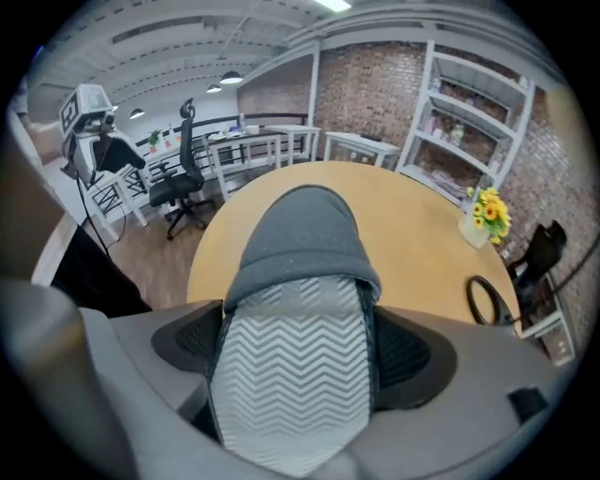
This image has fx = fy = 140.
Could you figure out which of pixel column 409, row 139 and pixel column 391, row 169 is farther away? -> Pixel column 391, row 169.
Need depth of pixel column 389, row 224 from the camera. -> 32.6 centimeters.
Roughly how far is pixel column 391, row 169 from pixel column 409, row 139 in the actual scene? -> 67.9 centimeters.
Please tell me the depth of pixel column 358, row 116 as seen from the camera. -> 183.9 centimeters.
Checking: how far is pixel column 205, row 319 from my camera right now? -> 6.6 centimeters.
